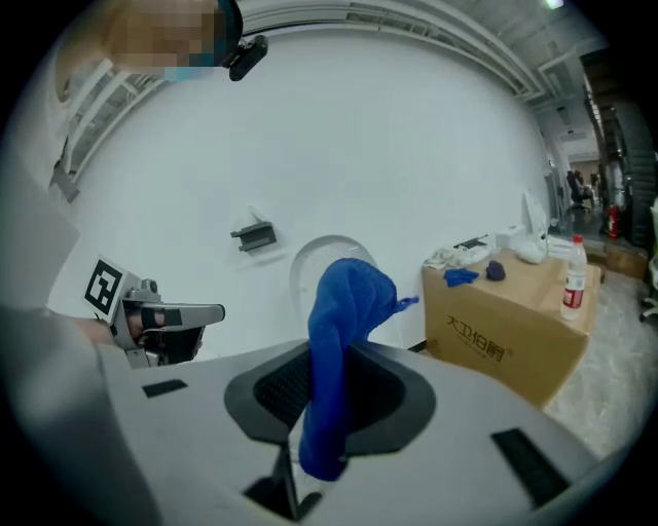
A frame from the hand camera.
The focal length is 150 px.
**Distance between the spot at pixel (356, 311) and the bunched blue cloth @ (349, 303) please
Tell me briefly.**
About 0.3 inches.

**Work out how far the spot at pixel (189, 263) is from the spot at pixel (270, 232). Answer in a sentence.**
It's about 19.7 inches.

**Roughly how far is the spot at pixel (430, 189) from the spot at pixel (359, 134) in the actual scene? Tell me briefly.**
Straight line: 19.2 inches.

